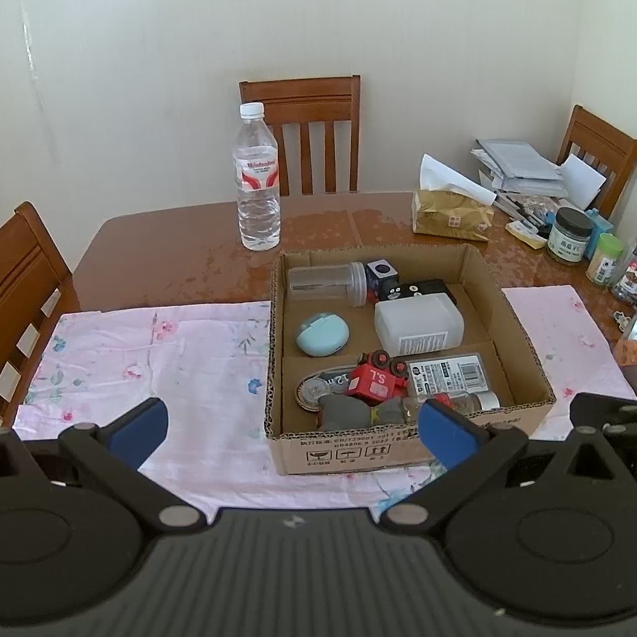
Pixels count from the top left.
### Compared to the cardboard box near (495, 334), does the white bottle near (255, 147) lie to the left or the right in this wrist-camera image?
Left.

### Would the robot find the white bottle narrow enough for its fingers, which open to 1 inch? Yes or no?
No.

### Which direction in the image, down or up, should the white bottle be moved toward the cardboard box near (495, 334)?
Down.

